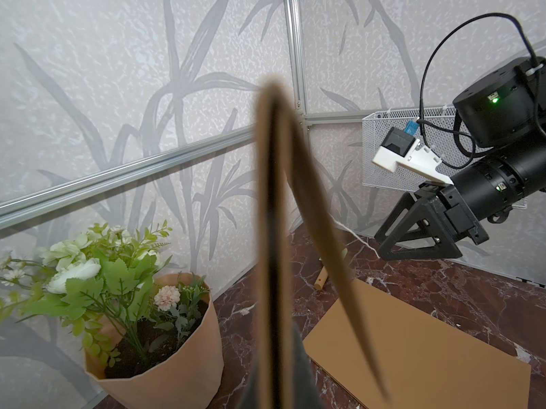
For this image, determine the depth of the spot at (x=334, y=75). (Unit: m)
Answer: Looks like 0.713 m.
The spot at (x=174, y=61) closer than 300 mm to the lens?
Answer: no
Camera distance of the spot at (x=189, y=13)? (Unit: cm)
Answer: Approximately 51.7 cm.
